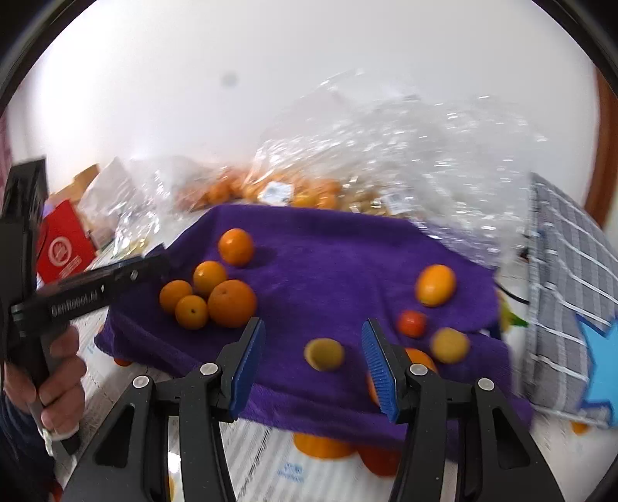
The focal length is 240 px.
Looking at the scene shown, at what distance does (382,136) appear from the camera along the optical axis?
29.3 centimetres

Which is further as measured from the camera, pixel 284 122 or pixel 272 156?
pixel 272 156

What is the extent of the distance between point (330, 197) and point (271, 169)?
119 mm

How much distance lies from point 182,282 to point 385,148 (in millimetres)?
299

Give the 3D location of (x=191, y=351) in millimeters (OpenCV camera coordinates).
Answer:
(-103, 75, 171)

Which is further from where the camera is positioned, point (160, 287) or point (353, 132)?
point (353, 132)

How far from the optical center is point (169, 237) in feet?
1.07

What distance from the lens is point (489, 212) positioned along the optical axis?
0.21m

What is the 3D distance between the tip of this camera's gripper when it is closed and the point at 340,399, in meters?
0.06

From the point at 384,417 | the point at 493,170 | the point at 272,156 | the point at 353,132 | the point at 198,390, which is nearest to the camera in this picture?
the point at 198,390

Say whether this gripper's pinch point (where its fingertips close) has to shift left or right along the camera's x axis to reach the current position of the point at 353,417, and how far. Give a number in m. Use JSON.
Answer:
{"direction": "right", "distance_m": 0.019}

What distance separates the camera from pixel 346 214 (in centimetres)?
26.2

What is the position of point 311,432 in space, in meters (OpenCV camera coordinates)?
(-0.001, 0.101, 0.116)

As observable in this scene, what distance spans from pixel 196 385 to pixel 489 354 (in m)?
0.18

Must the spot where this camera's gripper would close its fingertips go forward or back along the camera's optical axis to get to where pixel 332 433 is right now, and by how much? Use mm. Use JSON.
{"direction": "back", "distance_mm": 19}

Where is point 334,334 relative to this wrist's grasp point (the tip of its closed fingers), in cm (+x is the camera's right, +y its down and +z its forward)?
(1.5, 2.0, 5.1)

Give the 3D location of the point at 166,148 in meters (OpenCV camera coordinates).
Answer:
(-0.386, -0.300, 0.482)

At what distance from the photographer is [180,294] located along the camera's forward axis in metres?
0.19

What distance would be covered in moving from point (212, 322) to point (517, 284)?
0.33 metres

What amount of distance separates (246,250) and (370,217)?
0.451 feet

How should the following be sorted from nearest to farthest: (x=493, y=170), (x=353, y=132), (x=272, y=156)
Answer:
1. (x=493, y=170)
2. (x=353, y=132)
3. (x=272, y=156)

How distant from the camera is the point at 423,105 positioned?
0.29 metres

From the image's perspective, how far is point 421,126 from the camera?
23.1 cm

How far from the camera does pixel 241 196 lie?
0.40 meters

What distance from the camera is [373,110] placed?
0.30 metres

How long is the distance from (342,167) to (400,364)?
1.035 feet
